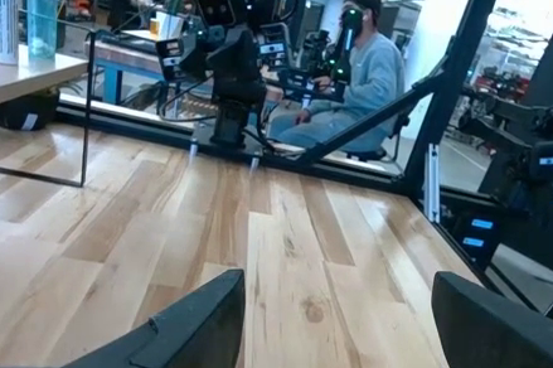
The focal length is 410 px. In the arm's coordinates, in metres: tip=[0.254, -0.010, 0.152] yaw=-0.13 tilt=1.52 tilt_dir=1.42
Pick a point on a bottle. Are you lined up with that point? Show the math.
Bottle: at (6, 42)
Spot straight below the gripper: below the picture
Error right in the picture: about -0.263 m
Error up in the picture: about 0.264 m
Picture right, in the arm's axes = (cos(yaw), sin(yaw)) = (cos(-0.13), sin(-0.13)) = (0.992, -0.130)
Picture up, in the arm's axes = (-sin(yaw), cos(yaw)) = (0.130, 0.992)
Move = error right * picture right + error up * picture up = -0.263 * (0.992, -0.130) + 0.264 * (0.130, 0.992) = (-0.227, 0.296) m
Target = tip + move = (0.254, -0.010) + (-0.227, 0.296) = (0.027, 0.286) m
Distance to move = sqrt((-0.227)^2 + 0.296^2) = 0.373 m
Lined up (within 0.02 m)? 0.373 >= 0.02, so no
